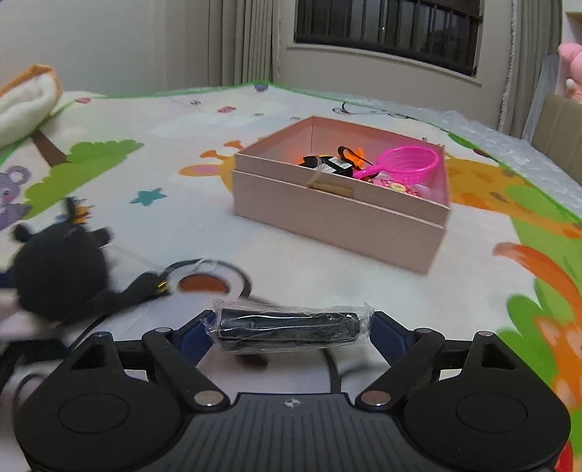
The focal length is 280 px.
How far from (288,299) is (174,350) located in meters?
0.13

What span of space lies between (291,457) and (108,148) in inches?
22.57

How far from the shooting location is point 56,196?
1.017ft

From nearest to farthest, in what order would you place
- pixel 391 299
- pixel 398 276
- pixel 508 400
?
pixel 508 400 → pixel 391 299 → pixel 398 276

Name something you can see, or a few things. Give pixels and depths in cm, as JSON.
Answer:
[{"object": "open pink box", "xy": [337, 215], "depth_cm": 23.1}]

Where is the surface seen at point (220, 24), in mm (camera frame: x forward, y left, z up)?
(1596, 513, 1549)

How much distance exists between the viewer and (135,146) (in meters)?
0.47

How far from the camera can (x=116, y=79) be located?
0.94 metres

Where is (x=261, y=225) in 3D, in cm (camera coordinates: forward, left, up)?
(27.4, 2.8, 1.0)

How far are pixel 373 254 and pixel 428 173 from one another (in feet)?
0.48

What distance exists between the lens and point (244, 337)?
0.12 meters

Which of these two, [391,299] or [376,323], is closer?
[376,323]

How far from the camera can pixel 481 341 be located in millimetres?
74

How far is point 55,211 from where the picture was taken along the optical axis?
0.29m

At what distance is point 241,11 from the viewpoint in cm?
150.7

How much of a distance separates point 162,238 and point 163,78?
4.701 ft

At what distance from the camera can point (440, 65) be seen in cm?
159.7

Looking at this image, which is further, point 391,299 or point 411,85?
point 411,85
